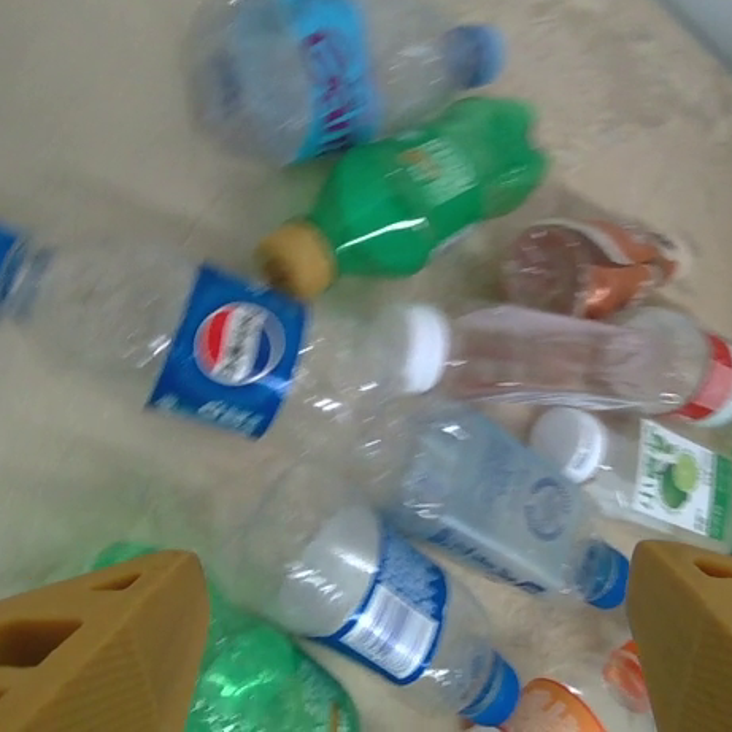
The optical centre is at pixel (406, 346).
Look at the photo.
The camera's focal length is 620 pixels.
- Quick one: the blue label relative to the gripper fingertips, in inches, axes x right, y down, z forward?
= -0.4, 2.3, 5.2
